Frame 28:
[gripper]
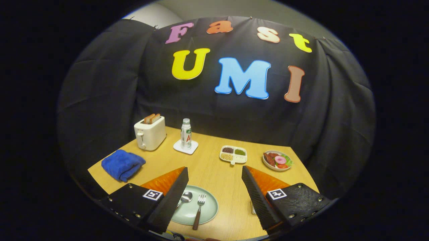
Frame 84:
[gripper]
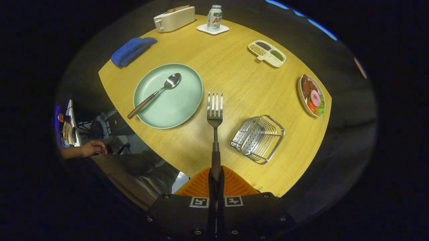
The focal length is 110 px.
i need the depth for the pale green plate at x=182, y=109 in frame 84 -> about 279 mm
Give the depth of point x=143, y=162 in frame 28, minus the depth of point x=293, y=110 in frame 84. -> 71 mm
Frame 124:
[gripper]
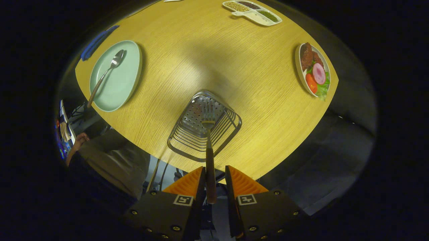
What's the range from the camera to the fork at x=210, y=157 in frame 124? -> about 151 mm
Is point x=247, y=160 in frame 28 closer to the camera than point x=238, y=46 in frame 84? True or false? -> false
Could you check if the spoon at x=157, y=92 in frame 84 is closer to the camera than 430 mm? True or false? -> true
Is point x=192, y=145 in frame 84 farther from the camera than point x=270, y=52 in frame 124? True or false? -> true
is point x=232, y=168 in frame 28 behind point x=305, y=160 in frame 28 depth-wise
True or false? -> false
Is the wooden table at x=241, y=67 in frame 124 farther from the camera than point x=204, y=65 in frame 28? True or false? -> false
